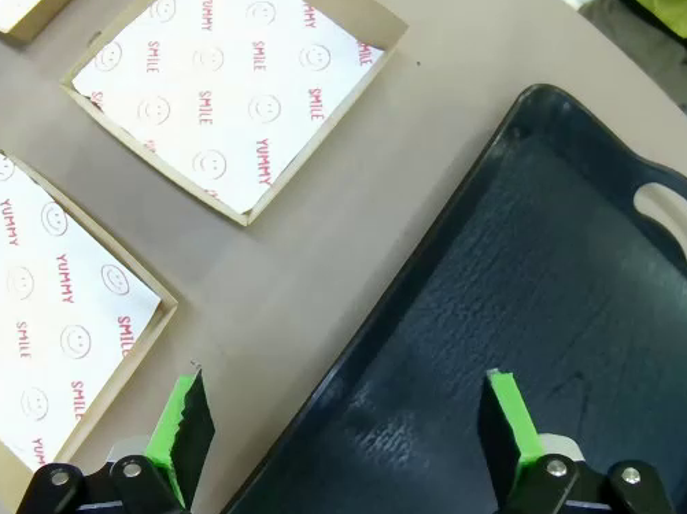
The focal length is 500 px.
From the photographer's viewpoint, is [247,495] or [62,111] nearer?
[247,495]

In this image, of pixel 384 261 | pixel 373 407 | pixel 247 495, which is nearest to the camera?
pixel 247 495

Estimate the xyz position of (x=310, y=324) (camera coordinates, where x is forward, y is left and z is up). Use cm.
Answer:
(25.3, 1.7, -3.4)

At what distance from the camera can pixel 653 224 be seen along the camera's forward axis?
0.943ft

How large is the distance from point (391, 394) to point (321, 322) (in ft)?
0.168

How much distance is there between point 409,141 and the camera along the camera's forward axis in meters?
0.277

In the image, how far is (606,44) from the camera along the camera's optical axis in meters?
0.315

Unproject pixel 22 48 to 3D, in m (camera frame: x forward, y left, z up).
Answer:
(0.249, 0.203, 0.131)

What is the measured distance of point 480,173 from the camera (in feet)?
0.838

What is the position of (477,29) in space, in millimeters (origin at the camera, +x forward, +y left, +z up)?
(297, -89, 150)

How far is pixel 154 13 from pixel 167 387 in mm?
209

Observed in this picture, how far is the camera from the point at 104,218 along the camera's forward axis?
245 millimetres

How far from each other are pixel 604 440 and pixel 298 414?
0.614 feet

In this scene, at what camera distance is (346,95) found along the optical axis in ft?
0.900

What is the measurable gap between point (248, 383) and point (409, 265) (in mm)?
100

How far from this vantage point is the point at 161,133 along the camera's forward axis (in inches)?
10.04

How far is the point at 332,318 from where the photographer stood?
256 millimetres

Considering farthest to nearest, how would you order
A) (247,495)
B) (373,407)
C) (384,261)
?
(384,261) → (373,407) → (247,495)

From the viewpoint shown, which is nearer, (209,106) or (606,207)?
(209,106)

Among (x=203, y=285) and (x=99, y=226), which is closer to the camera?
(x=99, y=226)

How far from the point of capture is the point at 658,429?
10.58 inches

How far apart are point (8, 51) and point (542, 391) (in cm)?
38.5
